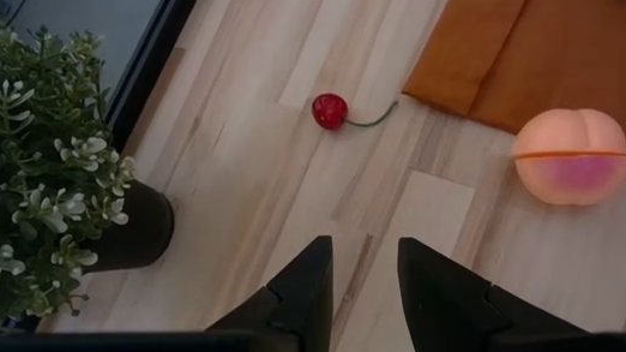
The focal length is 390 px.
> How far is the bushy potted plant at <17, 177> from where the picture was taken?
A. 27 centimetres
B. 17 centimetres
B. 17 centimetres
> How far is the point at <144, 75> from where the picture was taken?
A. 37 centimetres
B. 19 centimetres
A. 37 centimetres
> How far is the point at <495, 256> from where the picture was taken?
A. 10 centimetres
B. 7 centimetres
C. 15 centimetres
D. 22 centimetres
D. 22 centimetres
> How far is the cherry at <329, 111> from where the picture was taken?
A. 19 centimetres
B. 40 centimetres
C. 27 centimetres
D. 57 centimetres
C. 27 centimetres
